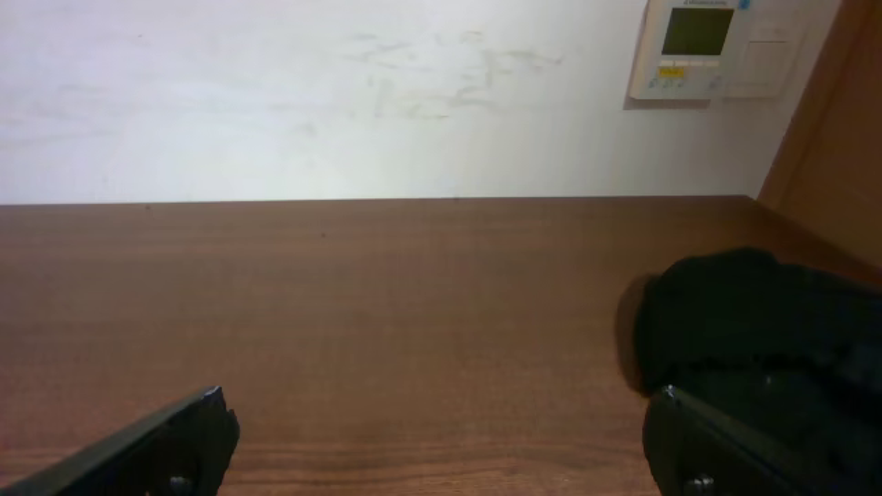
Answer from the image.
Question: From the wrist camera view, how far is the dark fabric at (758,329) from the fingertips? Tell me briefly.
Answer: approx 32.5 cm

